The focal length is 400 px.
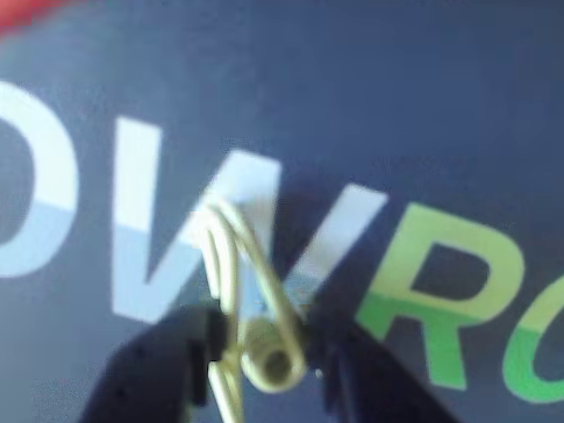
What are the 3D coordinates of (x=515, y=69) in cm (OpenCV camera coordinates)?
(5.3, -3.2, 10.4)

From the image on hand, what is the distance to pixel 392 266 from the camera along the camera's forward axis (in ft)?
0.407

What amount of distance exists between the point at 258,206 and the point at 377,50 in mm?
45

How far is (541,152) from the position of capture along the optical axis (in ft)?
0.377

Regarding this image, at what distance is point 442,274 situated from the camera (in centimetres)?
12.8

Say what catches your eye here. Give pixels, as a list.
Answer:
- clip [251, 315]

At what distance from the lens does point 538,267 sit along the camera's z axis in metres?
0.132

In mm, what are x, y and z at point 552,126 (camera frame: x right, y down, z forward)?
(66, -21, 112)

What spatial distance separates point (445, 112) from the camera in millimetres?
106

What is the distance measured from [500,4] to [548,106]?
2.8 centimetres

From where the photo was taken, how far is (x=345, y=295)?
0.127 m

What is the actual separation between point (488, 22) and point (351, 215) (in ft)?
0.170

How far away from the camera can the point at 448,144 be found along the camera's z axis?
11.0 cm

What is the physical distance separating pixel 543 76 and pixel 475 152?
0.022 metres

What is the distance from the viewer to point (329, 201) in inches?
4.40
